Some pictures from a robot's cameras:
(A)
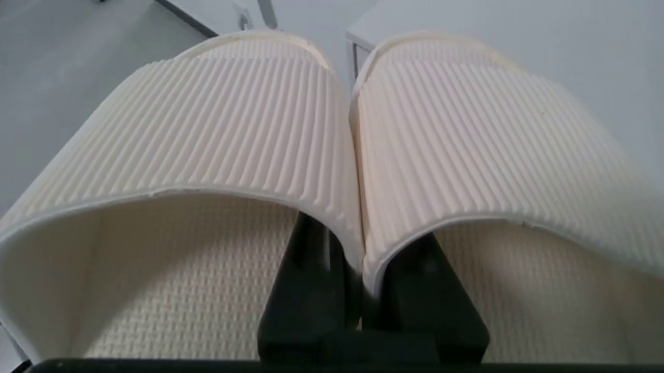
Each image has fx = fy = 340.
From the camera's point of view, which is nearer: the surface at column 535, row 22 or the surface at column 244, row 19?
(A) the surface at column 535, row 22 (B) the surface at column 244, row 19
A

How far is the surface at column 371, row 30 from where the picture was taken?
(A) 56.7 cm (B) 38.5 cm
B

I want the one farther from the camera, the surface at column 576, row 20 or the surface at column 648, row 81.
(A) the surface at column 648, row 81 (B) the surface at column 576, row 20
B

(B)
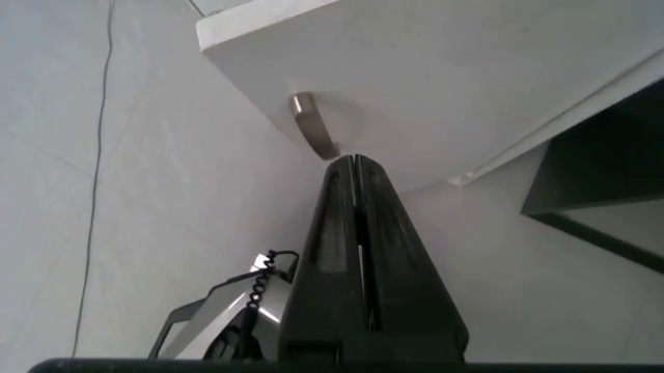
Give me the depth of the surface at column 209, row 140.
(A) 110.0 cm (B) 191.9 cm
A

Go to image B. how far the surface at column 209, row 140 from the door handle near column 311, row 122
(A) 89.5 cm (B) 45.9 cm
A

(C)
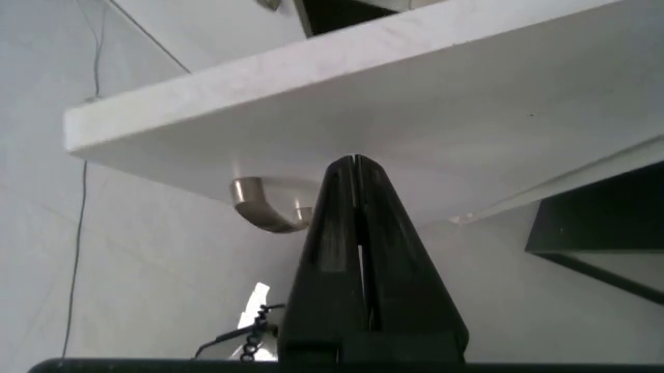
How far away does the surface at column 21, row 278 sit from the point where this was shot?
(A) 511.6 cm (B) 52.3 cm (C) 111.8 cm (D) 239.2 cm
C

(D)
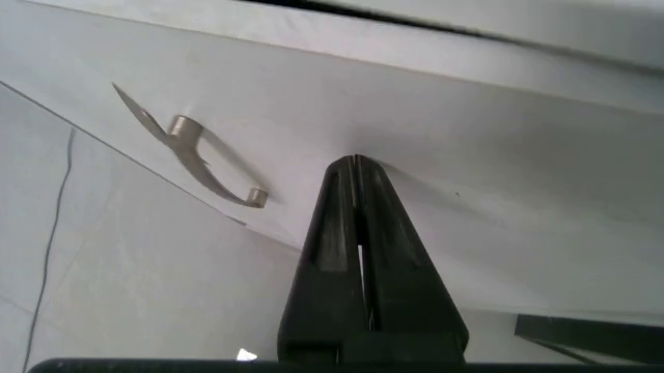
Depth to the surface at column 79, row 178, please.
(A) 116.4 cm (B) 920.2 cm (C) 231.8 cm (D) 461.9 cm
A

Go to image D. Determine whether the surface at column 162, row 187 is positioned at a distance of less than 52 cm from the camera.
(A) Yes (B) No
B

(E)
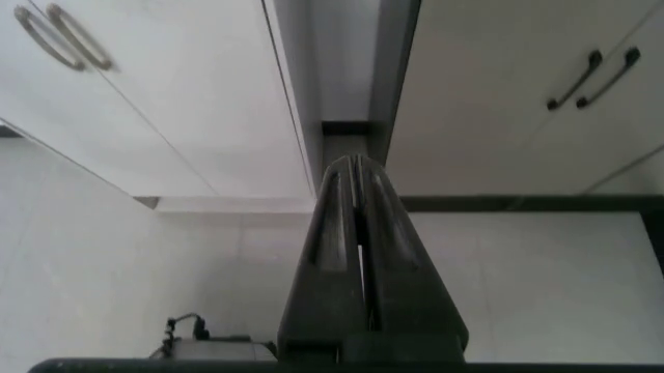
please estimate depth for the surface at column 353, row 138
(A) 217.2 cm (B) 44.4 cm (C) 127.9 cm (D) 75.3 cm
C

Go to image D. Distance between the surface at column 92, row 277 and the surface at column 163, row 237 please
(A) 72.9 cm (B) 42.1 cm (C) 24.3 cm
C

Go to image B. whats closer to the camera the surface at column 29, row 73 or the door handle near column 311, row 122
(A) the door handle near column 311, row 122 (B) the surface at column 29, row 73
A

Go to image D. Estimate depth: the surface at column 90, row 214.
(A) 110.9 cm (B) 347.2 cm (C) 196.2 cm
A

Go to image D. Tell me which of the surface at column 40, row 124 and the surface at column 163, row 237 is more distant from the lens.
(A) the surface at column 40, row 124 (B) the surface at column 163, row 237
A

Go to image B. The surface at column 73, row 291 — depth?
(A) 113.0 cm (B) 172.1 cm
A

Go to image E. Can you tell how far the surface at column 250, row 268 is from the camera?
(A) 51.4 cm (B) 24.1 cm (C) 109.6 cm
C

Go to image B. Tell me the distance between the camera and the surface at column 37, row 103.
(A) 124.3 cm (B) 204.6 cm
A

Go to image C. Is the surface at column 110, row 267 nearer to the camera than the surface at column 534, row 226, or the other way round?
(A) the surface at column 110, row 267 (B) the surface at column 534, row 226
B

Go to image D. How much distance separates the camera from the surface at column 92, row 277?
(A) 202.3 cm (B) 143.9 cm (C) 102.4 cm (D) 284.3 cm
C

